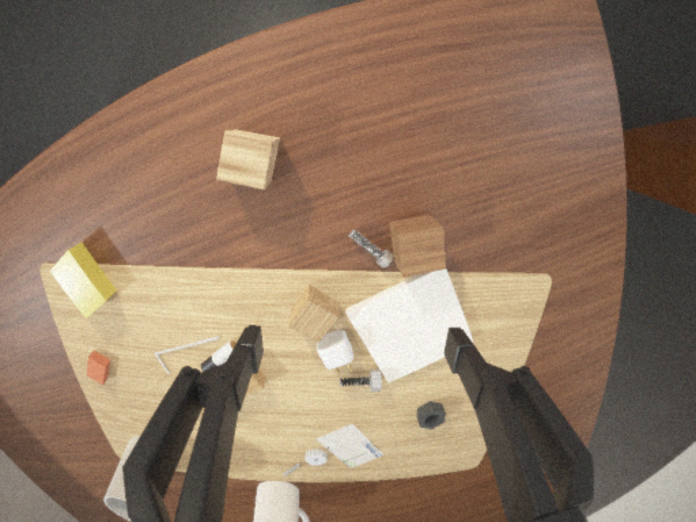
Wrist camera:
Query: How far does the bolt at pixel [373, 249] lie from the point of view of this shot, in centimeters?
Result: 30.1 cm.
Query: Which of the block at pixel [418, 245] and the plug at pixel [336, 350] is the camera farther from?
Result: The plug.
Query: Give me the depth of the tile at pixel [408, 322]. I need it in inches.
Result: 13.1 in.
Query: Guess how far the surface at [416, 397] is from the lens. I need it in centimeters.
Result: 38.7 cm.
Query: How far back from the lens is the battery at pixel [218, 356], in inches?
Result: 12.9 in.
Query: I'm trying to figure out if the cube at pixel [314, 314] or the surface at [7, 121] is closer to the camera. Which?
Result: The cube at pixel [314, 314].
